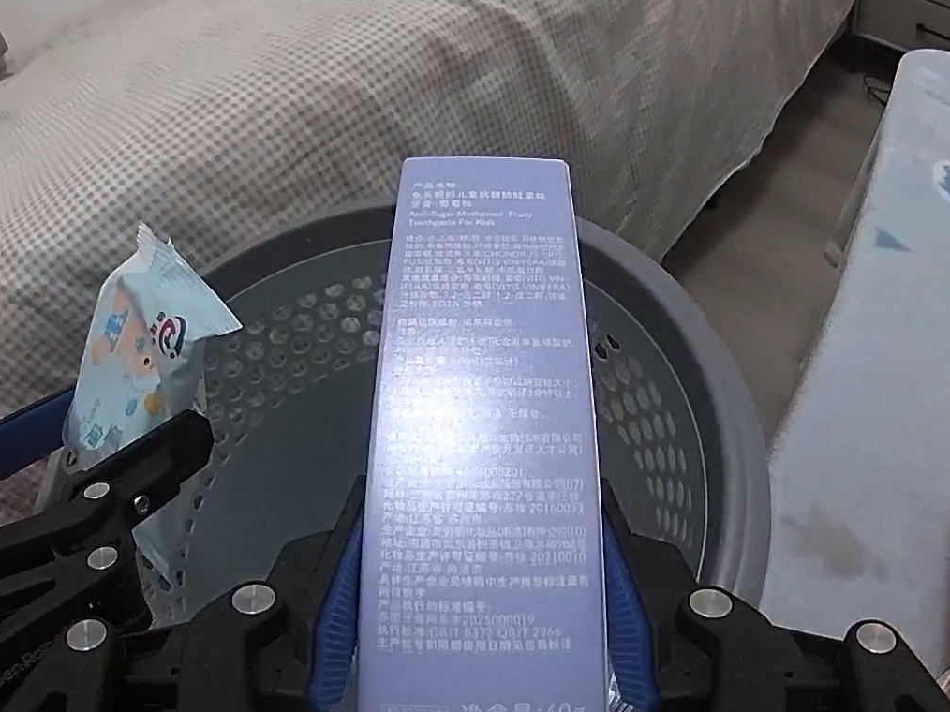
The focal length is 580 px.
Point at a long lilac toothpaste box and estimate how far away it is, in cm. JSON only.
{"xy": [483, 601], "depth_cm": 9.2}
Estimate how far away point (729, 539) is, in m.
0.130
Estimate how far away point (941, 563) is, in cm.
12.5
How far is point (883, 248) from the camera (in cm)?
20.7
